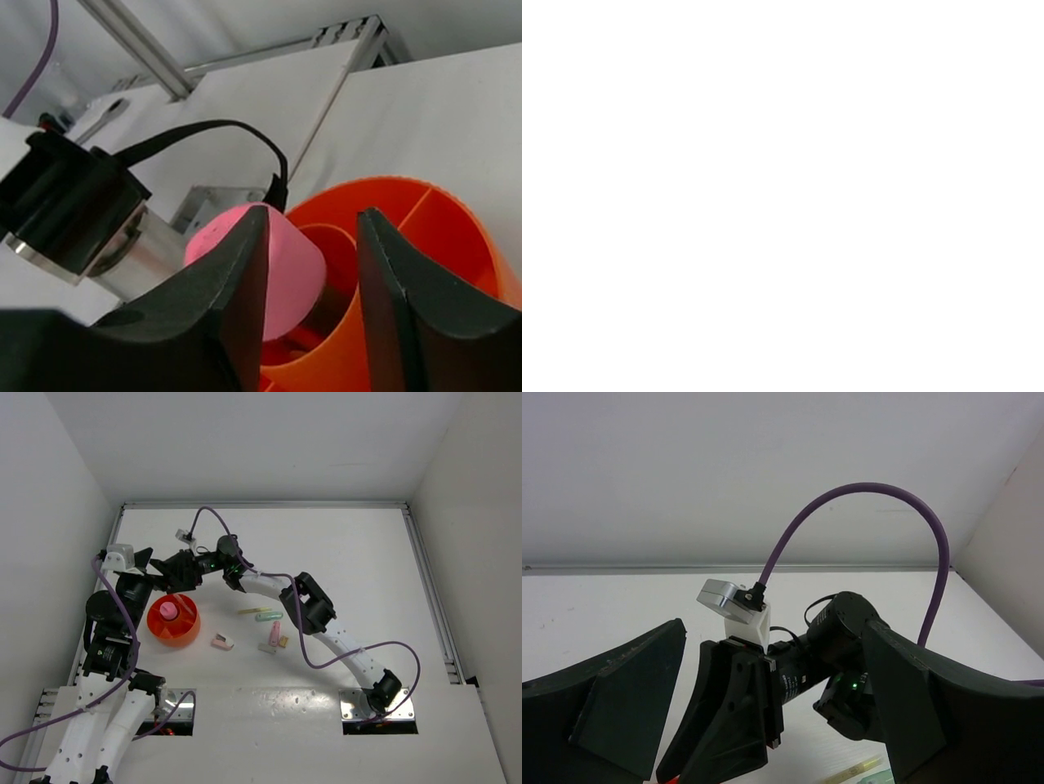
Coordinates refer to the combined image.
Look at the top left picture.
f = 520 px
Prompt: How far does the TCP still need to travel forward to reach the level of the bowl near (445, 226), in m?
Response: Around 0.046 m

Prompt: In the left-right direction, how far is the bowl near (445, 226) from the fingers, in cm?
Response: Right by 5.9 cm

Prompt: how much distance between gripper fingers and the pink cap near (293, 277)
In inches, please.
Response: Around 1.6 in

